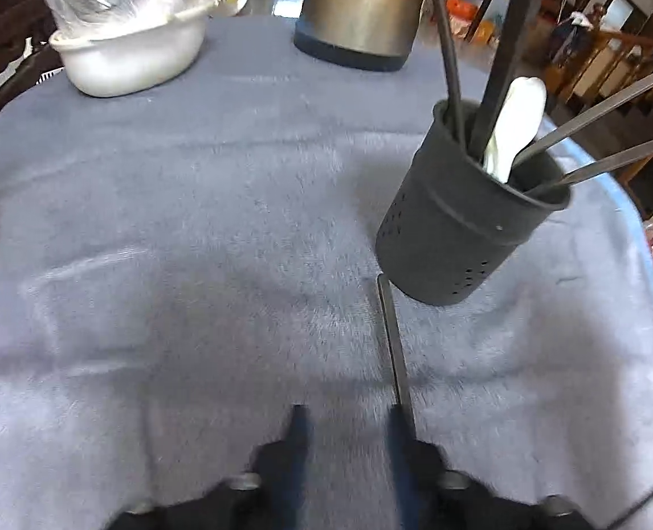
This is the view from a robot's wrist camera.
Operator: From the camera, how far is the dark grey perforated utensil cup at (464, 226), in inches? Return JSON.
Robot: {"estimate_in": 5.5}
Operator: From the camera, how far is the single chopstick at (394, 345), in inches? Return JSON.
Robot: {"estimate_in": 6.7}
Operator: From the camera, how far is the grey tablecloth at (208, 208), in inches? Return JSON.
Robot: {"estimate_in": 7.8}
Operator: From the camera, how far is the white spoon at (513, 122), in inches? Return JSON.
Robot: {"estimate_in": 5.5}
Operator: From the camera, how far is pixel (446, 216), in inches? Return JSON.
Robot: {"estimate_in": 5.7}
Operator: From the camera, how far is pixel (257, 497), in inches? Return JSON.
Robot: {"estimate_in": 2.7}
